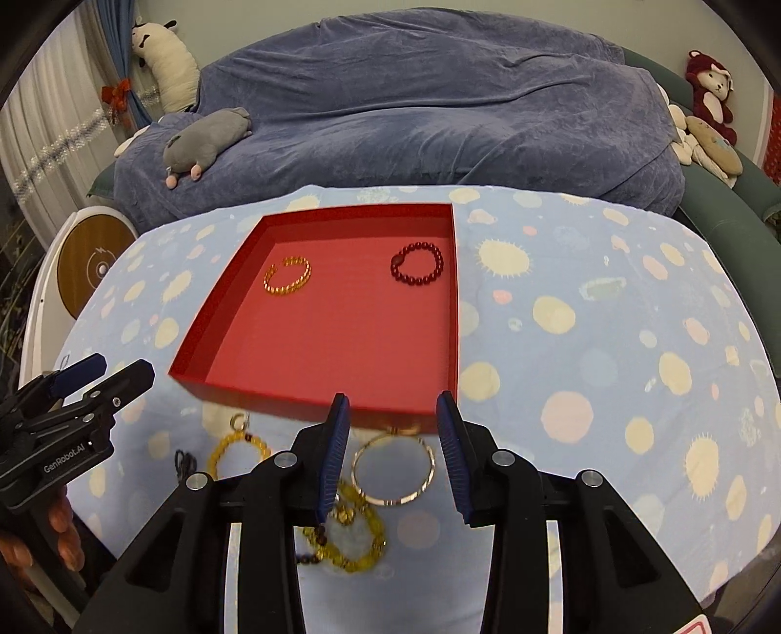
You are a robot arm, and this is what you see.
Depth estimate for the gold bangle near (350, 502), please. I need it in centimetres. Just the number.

19.1

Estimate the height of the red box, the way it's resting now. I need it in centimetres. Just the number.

4.9

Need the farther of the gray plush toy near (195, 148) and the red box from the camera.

gray plush toy

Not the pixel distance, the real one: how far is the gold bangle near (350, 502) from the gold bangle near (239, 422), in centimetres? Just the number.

12.2

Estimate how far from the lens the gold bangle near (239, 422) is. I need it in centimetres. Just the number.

23.5

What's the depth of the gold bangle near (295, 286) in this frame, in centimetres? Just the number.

32.3

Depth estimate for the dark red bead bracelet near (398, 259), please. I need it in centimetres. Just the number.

32.9

